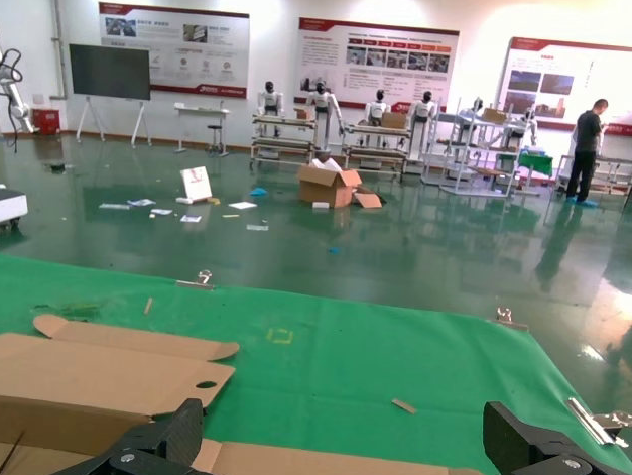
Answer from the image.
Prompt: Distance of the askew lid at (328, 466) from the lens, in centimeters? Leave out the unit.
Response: 39.9

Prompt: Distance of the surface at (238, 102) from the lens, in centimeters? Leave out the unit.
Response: 601.4

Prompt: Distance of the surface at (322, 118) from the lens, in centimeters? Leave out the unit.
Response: 589.3

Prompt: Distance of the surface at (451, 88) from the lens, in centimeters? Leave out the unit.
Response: 558.4

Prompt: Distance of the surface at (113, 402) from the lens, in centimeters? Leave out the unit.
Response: 40.0

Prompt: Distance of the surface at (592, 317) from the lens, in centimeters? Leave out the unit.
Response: 245.6

